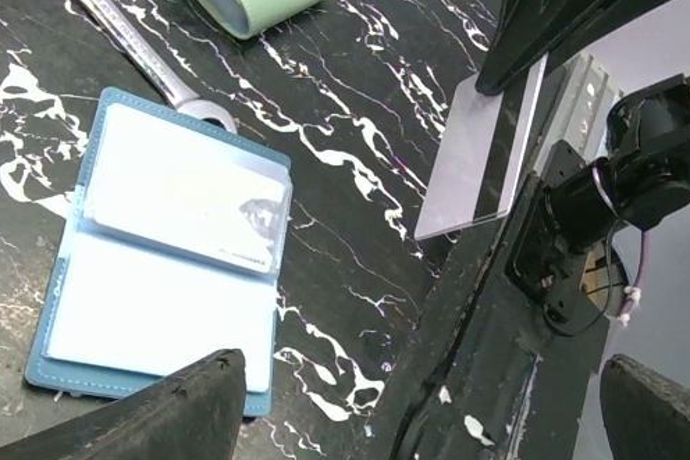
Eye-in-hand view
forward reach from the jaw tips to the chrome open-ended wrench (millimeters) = 236
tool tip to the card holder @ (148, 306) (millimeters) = 179
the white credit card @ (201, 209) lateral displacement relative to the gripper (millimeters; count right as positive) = -113
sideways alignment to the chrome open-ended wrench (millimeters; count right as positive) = -164
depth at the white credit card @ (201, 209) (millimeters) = 301
